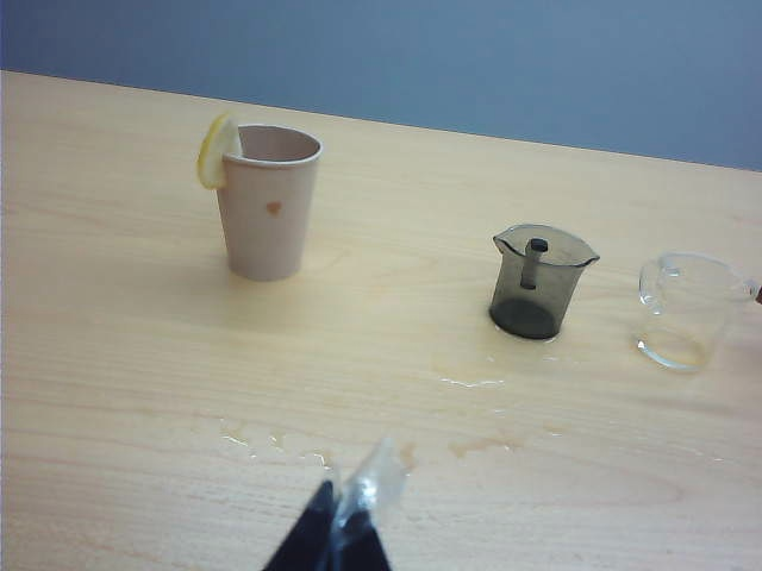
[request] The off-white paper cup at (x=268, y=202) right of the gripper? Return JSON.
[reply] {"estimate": false}
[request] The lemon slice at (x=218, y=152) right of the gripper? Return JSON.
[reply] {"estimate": false}
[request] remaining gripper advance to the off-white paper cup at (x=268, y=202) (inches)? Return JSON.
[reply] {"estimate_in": 10}
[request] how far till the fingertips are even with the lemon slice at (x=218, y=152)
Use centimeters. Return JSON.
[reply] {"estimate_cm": 25}
